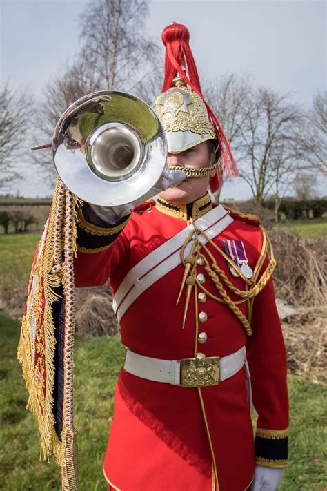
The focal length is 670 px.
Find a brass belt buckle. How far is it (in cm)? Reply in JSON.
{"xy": [200, 371], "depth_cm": 157.3}
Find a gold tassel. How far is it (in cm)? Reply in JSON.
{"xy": [188, 294], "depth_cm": 157.3}
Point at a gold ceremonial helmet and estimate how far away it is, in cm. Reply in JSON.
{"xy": [185, 122], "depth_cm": 164.2}
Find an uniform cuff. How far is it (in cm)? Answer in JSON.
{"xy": [96, 231], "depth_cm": 127.1}
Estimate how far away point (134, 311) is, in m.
1.571
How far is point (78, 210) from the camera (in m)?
1.258
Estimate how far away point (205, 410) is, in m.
1.575
